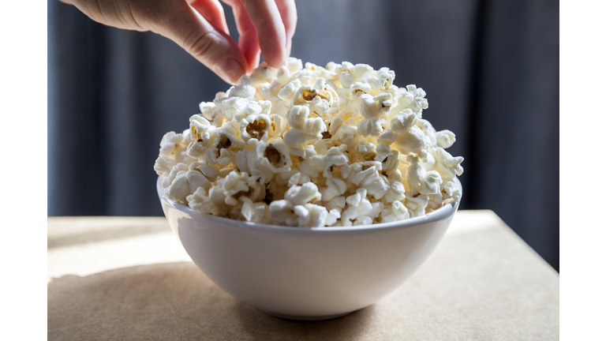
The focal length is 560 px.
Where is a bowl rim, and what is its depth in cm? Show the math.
Location: (255, 226)
Edges: (160, 200), (451, 216)
Size in pixels = sqrt((451 - 160)**2 + (216 - 200)**2) = 291 px
Real size ~ 16.9 cm
Depth = focal length * real size / size in pixels = 560 * 16.9 / 291 = 32.5 cm
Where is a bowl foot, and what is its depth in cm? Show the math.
Location: (304, 316)
Edges: (256, 309), (353, 312)
Size in pixels = sqrt((353 - 256)**2 + (312 - 309)**2) = 97 px
Real size ~ 6.2 cm
Depth = focal length * real size / size in pixels = 560 * 6.2 / 97 = 35.8 cm
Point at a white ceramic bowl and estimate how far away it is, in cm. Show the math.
Location: (305, 260)
Edges: (189, 255), (421, 262)
Size in pixels = sqrt((421 - 189)**2 + (262 - 255)**2) = 232 px
Real size ~ 13.1 cm
Depth = focal length * real size / size in pixels = 560 * 13.1 / 232 = 31.6 cm
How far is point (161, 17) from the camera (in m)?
0.416
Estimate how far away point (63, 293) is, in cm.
41.3
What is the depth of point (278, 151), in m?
0.320
